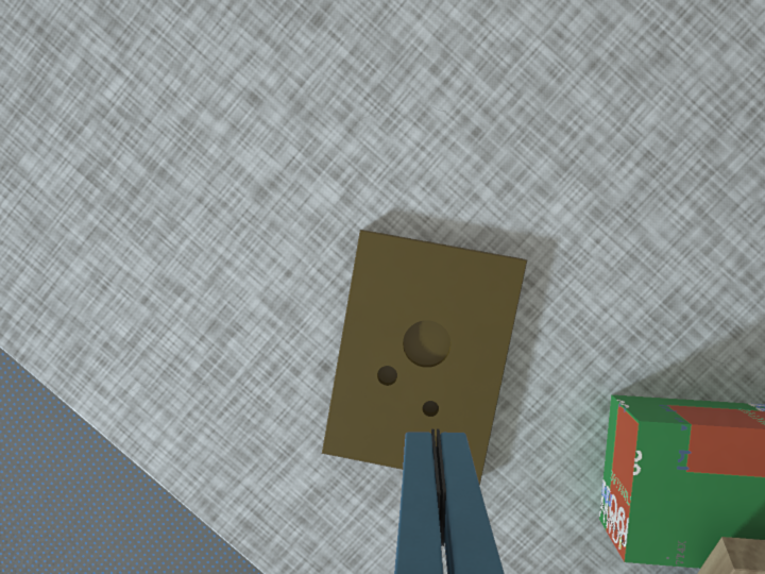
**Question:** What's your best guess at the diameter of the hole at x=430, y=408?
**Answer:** 0.3 in

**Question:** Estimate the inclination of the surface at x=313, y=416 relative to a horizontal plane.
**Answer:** 0 degrees

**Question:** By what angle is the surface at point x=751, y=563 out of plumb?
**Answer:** 31 degrees

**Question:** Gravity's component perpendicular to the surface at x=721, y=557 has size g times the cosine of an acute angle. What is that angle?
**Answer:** 90 degrees

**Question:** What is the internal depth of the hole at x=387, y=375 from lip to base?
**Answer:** 0.2 in

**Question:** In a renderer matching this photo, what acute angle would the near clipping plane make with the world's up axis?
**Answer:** 82 degrees

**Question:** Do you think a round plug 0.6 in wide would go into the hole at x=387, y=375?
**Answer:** No

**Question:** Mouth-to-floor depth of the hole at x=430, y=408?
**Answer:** 0.3 in

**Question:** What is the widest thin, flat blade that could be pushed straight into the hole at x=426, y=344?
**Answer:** 0.9 in

